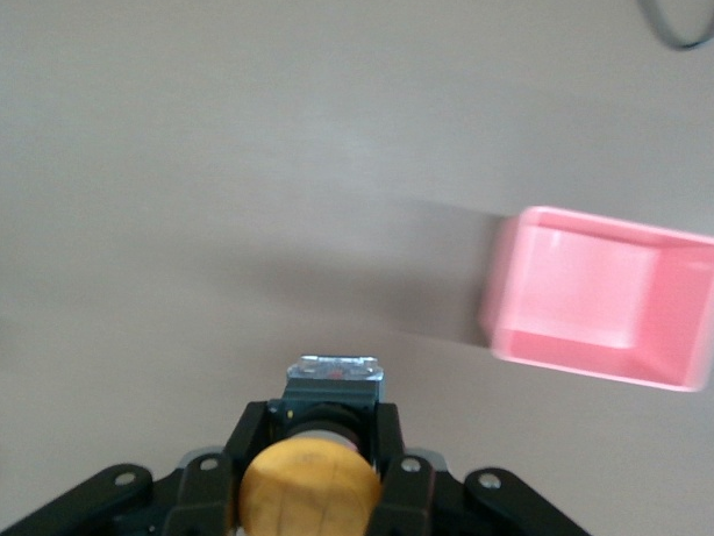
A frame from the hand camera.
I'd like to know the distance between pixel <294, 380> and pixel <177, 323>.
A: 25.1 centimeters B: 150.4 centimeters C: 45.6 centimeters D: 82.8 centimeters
A

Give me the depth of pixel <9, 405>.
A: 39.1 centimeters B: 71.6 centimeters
A

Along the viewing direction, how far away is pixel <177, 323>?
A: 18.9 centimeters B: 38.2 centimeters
B

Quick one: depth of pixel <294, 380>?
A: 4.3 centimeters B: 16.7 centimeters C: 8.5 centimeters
B

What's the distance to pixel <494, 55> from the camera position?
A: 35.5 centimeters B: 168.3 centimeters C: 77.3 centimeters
A

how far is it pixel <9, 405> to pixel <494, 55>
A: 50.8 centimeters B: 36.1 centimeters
A

